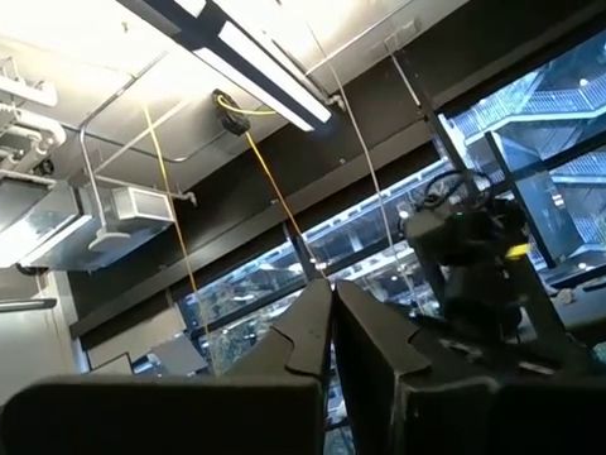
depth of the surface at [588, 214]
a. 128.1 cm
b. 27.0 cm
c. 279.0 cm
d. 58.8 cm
c
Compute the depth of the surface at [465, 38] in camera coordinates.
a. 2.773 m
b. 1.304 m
a
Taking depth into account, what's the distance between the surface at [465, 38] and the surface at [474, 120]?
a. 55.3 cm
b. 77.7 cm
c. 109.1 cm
a
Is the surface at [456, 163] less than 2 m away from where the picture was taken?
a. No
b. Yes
a
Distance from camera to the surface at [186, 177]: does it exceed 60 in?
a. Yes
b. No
a
